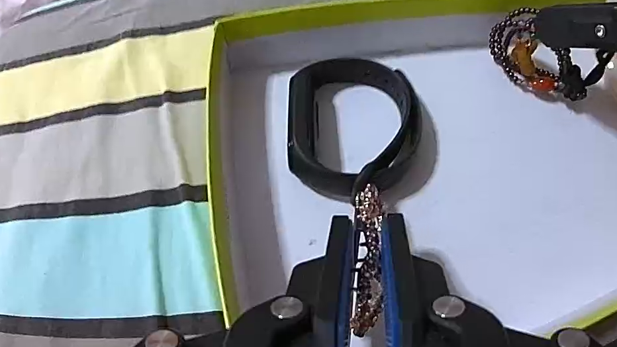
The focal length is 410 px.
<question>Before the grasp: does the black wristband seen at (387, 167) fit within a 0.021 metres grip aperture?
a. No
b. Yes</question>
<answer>a</answer>
